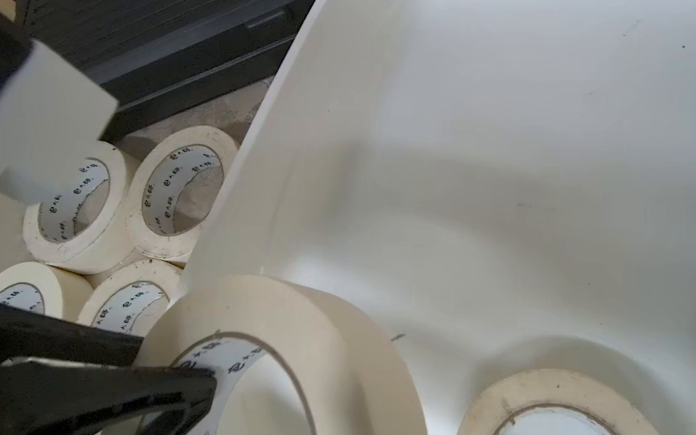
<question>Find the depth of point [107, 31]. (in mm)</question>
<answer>Depth: 444 mm.</answer>
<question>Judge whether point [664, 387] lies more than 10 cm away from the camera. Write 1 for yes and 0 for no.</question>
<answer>1</answer>
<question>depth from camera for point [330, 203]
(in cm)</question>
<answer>Close to 37.0 cm.</answer>
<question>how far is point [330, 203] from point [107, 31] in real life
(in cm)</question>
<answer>approx 27.3 cm</answer>
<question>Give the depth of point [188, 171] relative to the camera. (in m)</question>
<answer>About 0.434 m from the camera.</answer>
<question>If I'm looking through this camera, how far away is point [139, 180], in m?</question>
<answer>It's roughly 0.414 m from the lens.</answer>
